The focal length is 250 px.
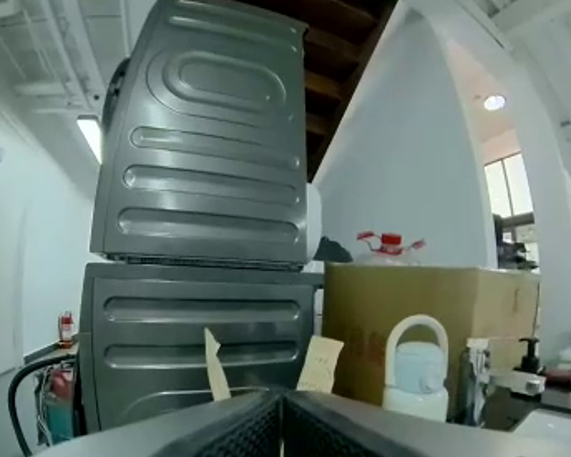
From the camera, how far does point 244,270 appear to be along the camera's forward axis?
527 mm

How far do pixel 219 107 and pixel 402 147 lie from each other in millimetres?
1185

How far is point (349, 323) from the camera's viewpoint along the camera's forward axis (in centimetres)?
75.3

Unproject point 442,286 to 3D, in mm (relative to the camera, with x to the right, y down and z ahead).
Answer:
(350, 119, 495)

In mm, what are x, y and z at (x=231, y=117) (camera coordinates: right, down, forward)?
(-128, -272, 590)

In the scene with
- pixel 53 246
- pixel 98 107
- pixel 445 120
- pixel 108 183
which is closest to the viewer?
pixel 108 183

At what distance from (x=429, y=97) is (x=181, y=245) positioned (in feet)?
4.78

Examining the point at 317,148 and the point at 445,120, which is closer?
the point at 445,120

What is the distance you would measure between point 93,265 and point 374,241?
2.539ft

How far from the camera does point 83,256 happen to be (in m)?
3.09

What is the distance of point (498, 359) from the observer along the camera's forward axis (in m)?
0.33

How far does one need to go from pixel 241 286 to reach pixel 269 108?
45.6cm

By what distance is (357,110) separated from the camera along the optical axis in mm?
1838

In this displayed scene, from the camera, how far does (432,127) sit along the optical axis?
1.21m

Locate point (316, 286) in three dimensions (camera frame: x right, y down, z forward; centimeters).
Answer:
(7.5, 14.0, 59.3)

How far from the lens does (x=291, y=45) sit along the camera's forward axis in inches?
28.47

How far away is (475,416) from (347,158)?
71.78 inches

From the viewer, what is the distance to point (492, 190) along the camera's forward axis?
332.7cm

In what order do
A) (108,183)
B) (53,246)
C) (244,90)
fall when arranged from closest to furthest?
(108,183) → (244,90) → (53,246)

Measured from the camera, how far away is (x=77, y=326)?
2.70 meters

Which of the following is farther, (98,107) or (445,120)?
(98,107)

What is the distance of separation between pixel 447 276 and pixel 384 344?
0.832 feet

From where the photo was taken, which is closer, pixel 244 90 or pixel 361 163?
pixel 244 90
